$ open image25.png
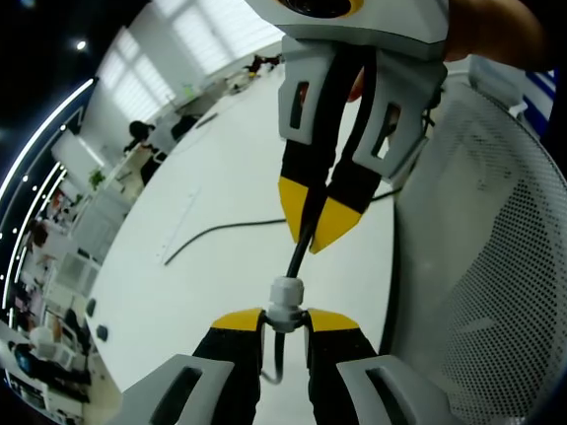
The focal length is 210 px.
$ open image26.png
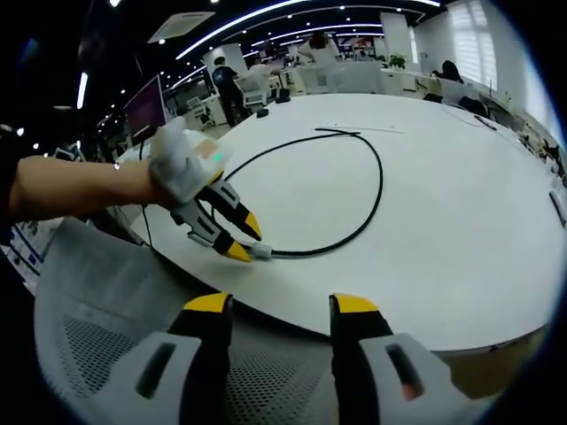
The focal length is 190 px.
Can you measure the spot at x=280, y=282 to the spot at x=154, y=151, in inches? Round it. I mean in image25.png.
101 in.
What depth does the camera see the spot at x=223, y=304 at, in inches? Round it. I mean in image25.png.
14 in.
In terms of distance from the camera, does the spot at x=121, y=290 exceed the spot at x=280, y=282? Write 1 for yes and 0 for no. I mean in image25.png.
1
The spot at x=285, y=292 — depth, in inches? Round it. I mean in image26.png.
9 in.
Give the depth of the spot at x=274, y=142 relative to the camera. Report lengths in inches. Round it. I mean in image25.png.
24 in.
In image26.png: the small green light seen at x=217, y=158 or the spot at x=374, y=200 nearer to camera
The small green light seen at x=217, y=158.
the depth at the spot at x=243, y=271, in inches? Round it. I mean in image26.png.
11 in.
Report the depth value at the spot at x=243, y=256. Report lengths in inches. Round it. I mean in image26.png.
10 in.
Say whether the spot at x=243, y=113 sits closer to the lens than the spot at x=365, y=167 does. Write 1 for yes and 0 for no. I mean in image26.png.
0
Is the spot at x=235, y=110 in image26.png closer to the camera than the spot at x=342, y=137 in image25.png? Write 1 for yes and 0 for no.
0
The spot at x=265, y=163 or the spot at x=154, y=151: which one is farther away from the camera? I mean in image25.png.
The spot at x=154, y=151.
